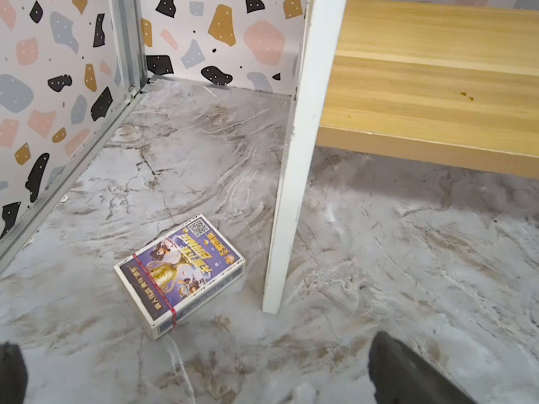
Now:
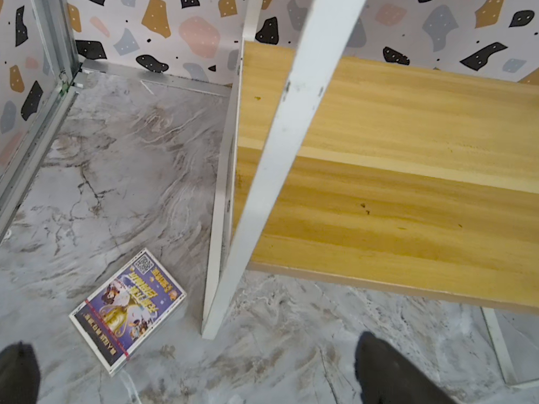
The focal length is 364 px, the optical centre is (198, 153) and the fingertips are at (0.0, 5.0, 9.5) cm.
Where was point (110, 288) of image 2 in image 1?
[160, 245]
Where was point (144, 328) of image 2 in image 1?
[195, 287]
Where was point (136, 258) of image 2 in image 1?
[190, 222]
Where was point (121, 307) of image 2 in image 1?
[171, 265]
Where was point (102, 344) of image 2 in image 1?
[147, 298]
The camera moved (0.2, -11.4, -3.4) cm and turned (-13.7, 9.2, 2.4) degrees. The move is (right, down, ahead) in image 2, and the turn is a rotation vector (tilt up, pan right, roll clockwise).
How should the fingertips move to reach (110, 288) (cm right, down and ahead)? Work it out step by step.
Match in image 1: (160, 245)
Lens distortion: small
With the camera's turn undone = (160, 245) rotated by (13.7, -9.2, -2.4) degrees = (103, 160)
Shift in y = 160 - 288 = -128 px
Pixels from centre = 160 - 153 = 7 px
Depth = (focal length * move down - pixels from centre * move ahead) / shift = (364 * (-11.4) - 7 * (-3.4)) / (-128) = (-4149.6 - (-23.8)) / (-128) = -4125.8 / (-128) = 32.2 cm
Right of the camera ~ -7.7 cm
Down from the camera ~ 11.2 cm
Offset = (right, down, depth) - fingertips = (-7.7, 11.2, 32.2) - (0.0, 5.0, 9.5) = (-7.7, 6.2, 22.7) cm
Would closing now pinch that exact spot? no
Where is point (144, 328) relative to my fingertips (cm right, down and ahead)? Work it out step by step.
Match in image 1: (195, 287)
Lens distortion: small
With the camera's turn undone = (195, 287) rotated by (13.7, -9.2, -2.4) degrees = (141, 197)
Shift in y = 197 - 328 = -131 px
Pixels from centre = 197 - 153 = 44 px
Depth = (focal length * move down - pixels from centre * move ahead) / shift = (364 * (-11.4) - 44 * (-3.4)) / (-131) = (-4149.6 - (-149.6)) / (-131) = -4000 / (-131) = 30.5 cm
Right of the camera ~ -4.5 cm
Down from the camera ~ 13.7 cm
Offset = (right, down, depth) - fingertips = (-4.5, 13.7, 30.5) - (0.0, 5.0, 9.5) = (-4.5, 8.7, 21.0) cm
Would closing now pinch that exact spot? no
